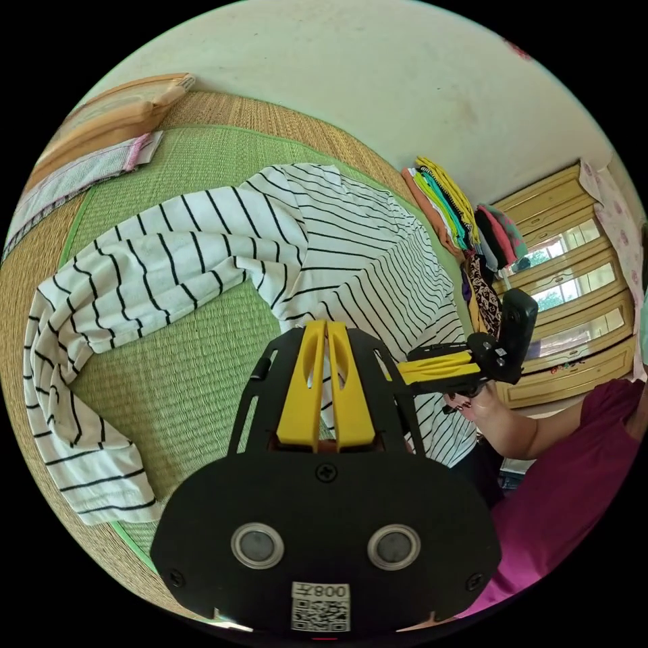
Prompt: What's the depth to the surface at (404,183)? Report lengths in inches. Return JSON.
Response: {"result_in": 23.6}

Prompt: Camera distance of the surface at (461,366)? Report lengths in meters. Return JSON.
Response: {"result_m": 0.153}

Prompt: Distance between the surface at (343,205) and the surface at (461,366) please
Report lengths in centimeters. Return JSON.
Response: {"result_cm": 28.4}

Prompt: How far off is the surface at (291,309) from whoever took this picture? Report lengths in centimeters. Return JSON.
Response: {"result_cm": 17.3}

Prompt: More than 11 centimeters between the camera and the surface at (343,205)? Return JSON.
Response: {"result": true}

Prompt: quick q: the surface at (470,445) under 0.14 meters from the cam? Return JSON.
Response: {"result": false}

